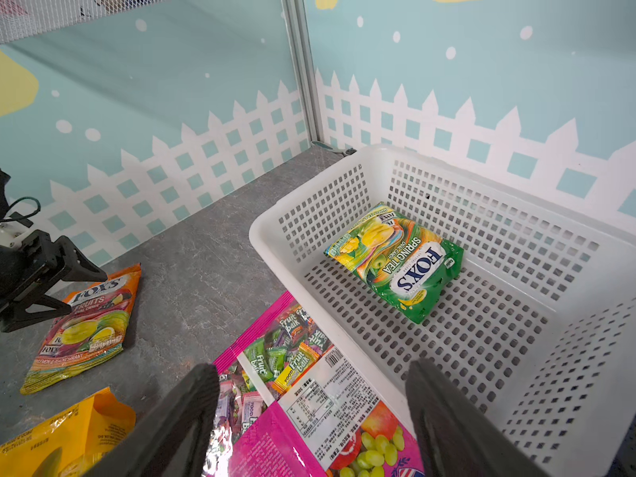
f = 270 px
<question>Can you tell me the distance from the gripper's fingers to the basket located at (544, 332)? (in centimeters) Round it. Spell it out.</question>
<answer>thirty-four centimetres</answer>
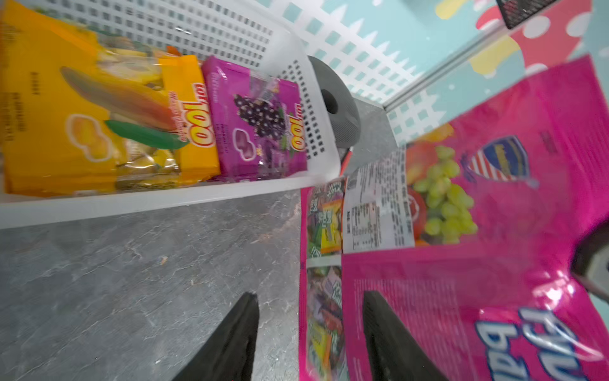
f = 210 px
<question>Can you tell me the distance from the gripper's fingers to the white perforated basket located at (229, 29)? (in centimeters) Round it. Spell it out.</question>
<answer>thirty-seven centimetres</answer>
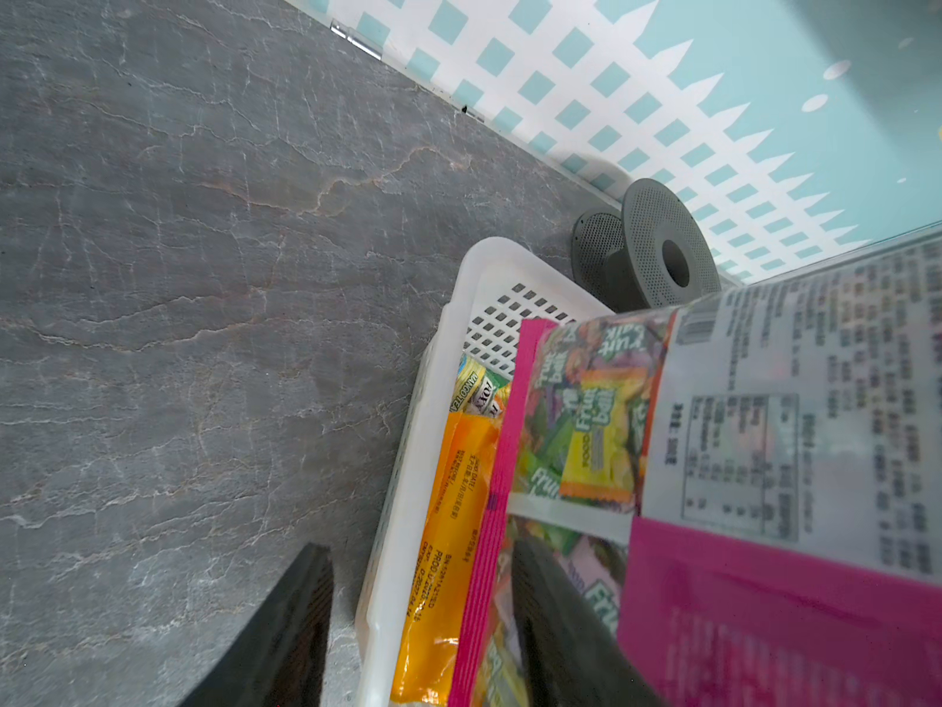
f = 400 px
<question>Can you tell me the distance from the gripper's fingers to the white perforated basket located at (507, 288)? (in centimeters) Round it. Spell it out.</question>
<answer>nineteen centimetres</answer>
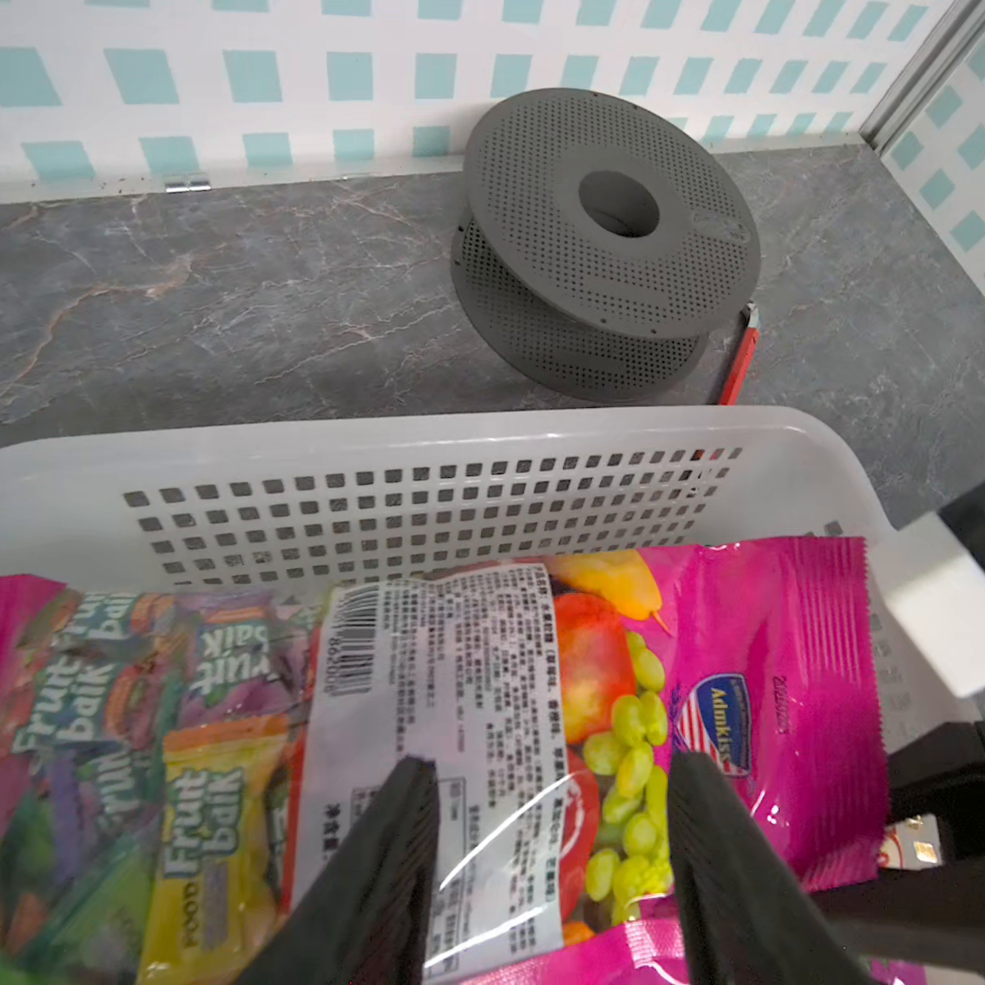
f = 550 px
<question>Can you tell me the distance from the gripper's fingers to the white perforated basket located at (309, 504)? (in centimeters) Round it. Spell it out.</question>
<answer>fifteen centimetres</answer>
